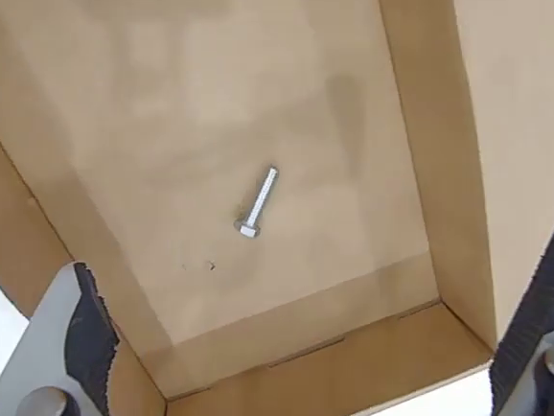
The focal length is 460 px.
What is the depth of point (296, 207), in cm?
26.8
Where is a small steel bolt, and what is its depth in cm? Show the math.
Pixel: (245, 224)
Endpoints: (242, 235), (275, 183)
Span in pixels = sqrt((275 - 242)**2 + (235 - 183)**2) = 62 px
Physical span ~ 3.4 cm
Distance = focal length * physical span / span in pixels = 460 * 3.4 / 62 = 25.2 cm
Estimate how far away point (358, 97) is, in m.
0.247
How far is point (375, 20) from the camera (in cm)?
23.2
